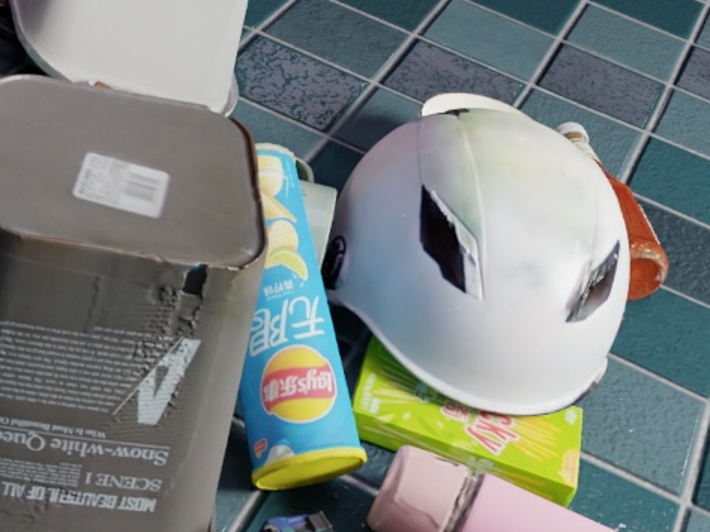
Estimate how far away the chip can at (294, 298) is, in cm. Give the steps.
Opposite edges: (257, 143), (326, 481)
Physical span across the line of sight ~ 21.9 cm
Span in pixels = sqrt((326 - 257)**2 + (481 - 143)**2) = 345 px
Focal length ~ 1380 px
Distance from the camera = focal length * physical span / span in pixels = 1380 * 21.9 / 345 = 87.6 cm
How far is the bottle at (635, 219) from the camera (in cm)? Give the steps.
Opposite edges: (575, 122), (647, 296)
Physical span across the line of sight ~ 15.9 cm
Span in pixels = sqrt((647 - 575)**2 + (296 - 122)**2) = 188 px
Distance from the camera = focal length * physical span / span in pixels = 1380 * 15.9 / 188 = 116.7 cm
